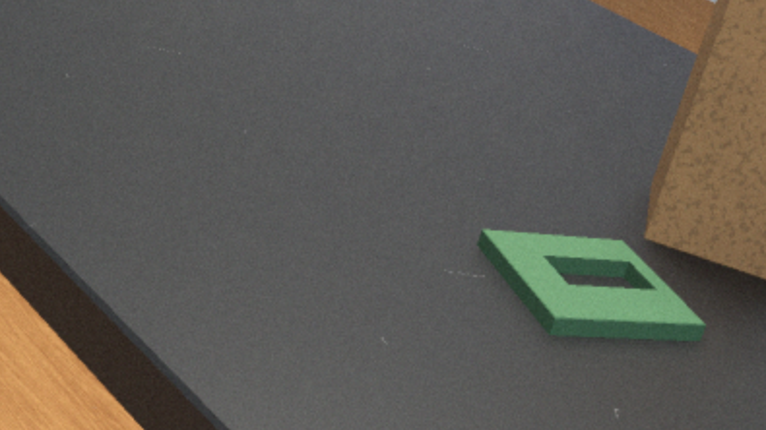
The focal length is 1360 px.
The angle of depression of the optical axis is 23°.
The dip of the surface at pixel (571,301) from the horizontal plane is 0°.
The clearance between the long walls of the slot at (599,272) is 0.027 metres.
